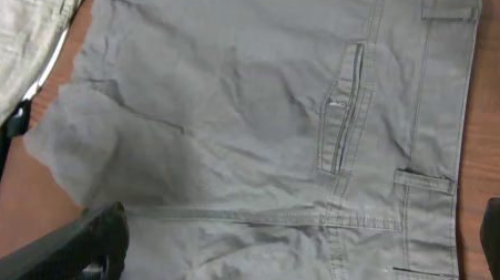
Prompt: With the gripper at the image centre, which of its sides is more likely to bump the welt pocket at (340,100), left or right?
(A) right
(B) left
Response: A

Prompt: To reach the welt pocket from the image centre, should the gripper move towards or away from the image's right edge?
(A) away from
(B) towards
Response: B

